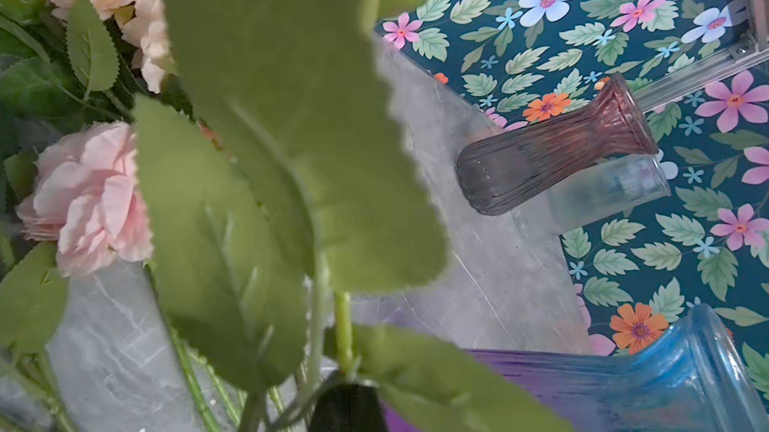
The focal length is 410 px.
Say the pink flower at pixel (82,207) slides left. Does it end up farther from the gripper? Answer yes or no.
Yes.
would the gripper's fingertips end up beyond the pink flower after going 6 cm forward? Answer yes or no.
No.
